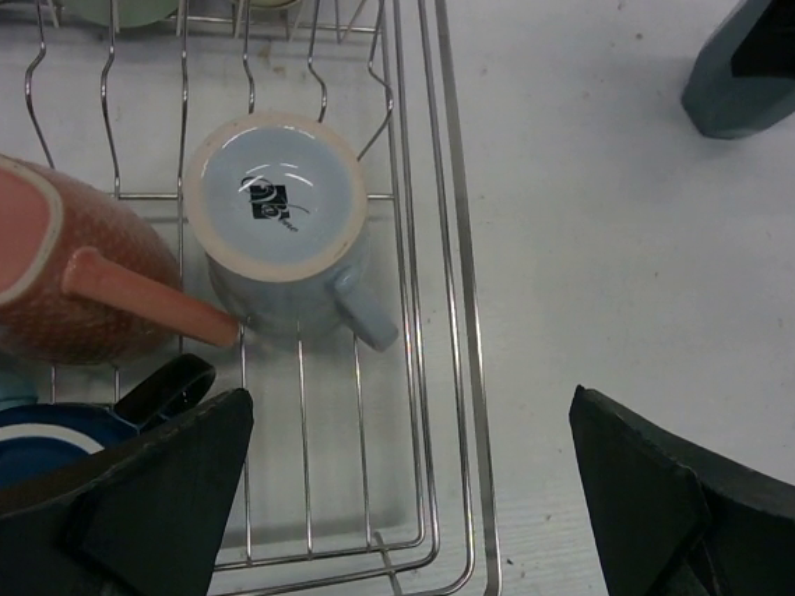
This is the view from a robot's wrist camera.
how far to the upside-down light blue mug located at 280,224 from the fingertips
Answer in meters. 0.101 m.
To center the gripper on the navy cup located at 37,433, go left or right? Left.
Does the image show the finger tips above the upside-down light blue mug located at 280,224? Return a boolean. False.
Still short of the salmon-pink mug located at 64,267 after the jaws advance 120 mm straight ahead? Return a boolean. False
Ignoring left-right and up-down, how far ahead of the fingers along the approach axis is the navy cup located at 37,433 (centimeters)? 1.7 cm.
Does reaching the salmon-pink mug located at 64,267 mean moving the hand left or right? Left.
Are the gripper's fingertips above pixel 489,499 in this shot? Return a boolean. True.
